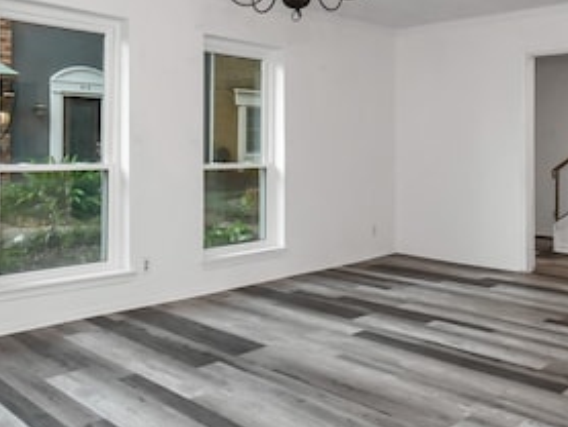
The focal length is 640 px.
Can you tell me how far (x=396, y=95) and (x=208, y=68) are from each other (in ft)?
8.72

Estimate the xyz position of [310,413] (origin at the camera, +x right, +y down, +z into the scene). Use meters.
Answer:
(0.12, 0.91, 3.10)

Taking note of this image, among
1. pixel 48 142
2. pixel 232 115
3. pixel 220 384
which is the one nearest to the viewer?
pixel 220 384

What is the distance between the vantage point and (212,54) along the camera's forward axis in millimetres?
5333

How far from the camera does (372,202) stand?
6988 mm

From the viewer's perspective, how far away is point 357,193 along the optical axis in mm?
6786

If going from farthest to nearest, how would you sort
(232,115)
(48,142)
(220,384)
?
(232,115) → (48,142) → (220,384)

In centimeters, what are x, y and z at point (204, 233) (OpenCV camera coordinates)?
(-68, 15, 540)

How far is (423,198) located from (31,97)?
4351 millimetres

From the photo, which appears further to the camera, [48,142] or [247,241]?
[247,241]

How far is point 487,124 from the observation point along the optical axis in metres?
6.53

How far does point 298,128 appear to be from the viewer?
6032 mm

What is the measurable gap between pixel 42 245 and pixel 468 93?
4442 millimetres

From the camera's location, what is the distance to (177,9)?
4875mm

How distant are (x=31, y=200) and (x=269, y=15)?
8.73 ft

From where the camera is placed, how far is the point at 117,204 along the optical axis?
4746 millimetres

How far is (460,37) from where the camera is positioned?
21.7ft

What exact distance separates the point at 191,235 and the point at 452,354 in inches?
87.3

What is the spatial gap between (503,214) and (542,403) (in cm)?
352

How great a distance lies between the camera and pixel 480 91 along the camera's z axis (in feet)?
21.4

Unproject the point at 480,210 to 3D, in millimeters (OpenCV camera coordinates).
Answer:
(2005, -55, 6693)

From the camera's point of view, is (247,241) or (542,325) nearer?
(542,325)

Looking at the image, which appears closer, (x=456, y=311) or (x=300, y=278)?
(x=456, y=311)
